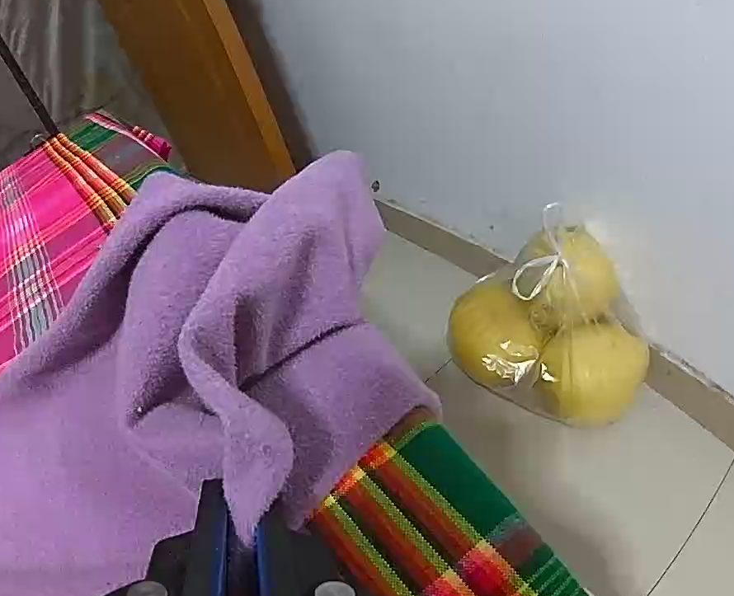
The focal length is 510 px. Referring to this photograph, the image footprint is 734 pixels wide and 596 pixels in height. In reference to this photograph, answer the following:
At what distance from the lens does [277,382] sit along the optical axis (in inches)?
5.48

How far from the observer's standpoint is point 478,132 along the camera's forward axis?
0.916 metres

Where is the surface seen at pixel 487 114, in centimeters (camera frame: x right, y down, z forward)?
(23.3, -33.3, 87.0)

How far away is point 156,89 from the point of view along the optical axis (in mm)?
1587

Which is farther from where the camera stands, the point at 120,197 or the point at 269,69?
the point at 269,69

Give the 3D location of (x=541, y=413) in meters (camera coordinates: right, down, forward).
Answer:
(0.324, 0.196, 0.867)

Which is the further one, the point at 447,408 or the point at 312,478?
the point at 447,408

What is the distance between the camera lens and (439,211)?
1175 millimetres

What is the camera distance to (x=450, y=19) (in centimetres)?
77.8

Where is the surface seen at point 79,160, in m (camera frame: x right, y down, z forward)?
(-0.257, -0.137, 0.403)

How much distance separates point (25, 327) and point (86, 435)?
0.384 ft

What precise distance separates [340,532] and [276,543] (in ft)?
0.096

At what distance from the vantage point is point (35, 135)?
1511mm

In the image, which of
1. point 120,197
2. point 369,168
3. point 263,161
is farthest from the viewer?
point 369,168

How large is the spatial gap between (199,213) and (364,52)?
997 millimetres

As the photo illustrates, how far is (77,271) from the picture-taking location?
0.791 ft

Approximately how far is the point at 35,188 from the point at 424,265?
95.5 centimetres

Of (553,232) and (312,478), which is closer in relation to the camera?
(312,478)

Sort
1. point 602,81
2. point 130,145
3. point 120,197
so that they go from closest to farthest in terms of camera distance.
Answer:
point 120,197 < point 130,145 < point 602,81

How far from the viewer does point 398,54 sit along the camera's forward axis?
94.0 centimetres

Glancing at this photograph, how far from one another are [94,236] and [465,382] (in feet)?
2.656

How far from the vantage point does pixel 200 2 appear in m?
0.816

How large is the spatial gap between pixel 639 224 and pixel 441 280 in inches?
21.11
